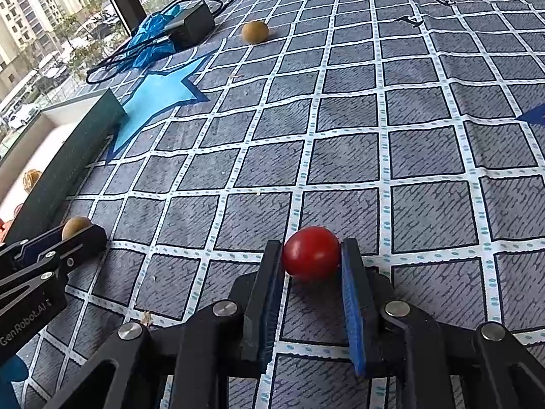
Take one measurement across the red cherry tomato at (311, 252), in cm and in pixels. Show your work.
Actual size ≈ 2.1 cm
Opposite edges: (311, 226), (311, 281)
Size in pixels = 281 - 226 = 55 px
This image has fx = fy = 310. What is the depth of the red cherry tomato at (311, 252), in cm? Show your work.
Distance from the camera = focal length * actual size / size in pixels = 310 * 2.1 / 55 = 11.8 cm
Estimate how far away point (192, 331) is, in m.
0.068
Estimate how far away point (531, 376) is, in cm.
4.6
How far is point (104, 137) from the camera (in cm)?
27.0
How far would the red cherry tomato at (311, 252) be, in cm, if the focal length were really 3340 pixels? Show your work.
Distance from the camera = focal length * actual size / size in pixels = 3340 * 2.1 / 55 = 127.5 cm
